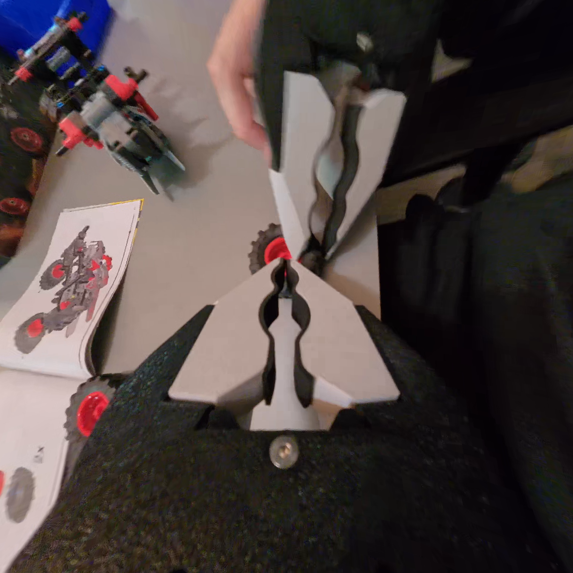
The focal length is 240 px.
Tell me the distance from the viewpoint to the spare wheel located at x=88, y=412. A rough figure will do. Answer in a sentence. The depth of the spare wheel located at x=88, y=412 is 8 inches.
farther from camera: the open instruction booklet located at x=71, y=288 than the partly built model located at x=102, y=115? yes
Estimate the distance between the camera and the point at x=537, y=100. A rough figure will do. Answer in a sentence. The camera is separated from the point at x=537, y=100 by 8 inches.
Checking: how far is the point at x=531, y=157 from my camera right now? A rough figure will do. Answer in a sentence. In this image, the depth of the point at x=531, y=157 is roughly 35 inches.
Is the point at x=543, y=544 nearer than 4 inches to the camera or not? no
